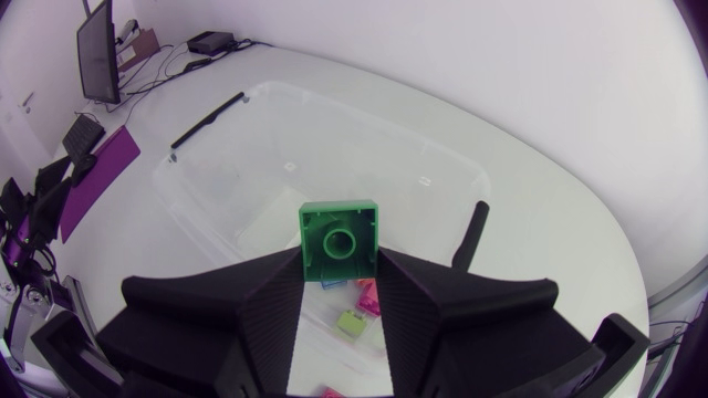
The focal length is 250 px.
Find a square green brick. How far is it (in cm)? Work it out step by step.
Position in the image: (337, 222)
Opposite edges: (302, 242), (376, 239)
Apparent size = sqrt((376 - 302)^2 + (242 - 239)^2) = 74 px
Actual size: about 3.2 cm
Distance = focal length * actual size / apparent size = 250 * 3.2 / 74 = 10.8 cm
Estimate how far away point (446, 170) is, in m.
0.22
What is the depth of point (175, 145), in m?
0.22
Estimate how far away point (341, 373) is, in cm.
24.3
